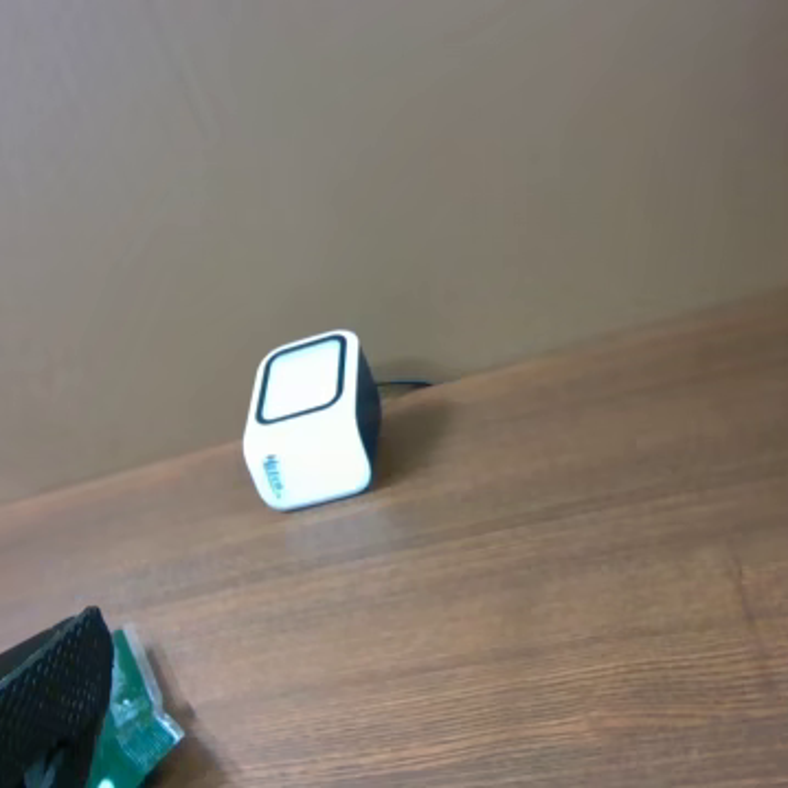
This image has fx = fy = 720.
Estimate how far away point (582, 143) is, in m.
0.55
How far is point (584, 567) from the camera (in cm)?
37.7
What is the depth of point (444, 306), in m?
0.62
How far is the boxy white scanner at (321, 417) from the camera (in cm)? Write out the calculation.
Real size ~ 10.2 cm
Opposite edges: (244, 439), (377, 403)
Size in pixels = sqrt((377 - 244)**2 + (439 - 403)**2) = 138 px
Distance = focal length * real size / size in pixels = 720 * 10.2 / 138 = 53.2 cm
